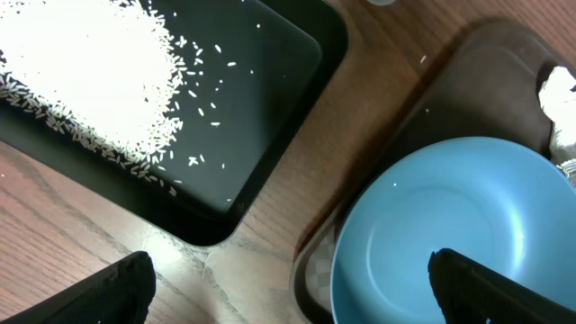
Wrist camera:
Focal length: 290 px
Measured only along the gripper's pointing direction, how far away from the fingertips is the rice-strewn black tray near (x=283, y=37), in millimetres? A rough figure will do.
176 millimetres.
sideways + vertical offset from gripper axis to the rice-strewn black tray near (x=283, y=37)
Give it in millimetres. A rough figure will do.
5 millimetres to the left; 60 millimetres up.
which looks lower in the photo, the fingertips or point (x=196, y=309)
Point (x=196, y=309).
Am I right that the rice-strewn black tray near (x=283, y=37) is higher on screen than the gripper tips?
Yes.
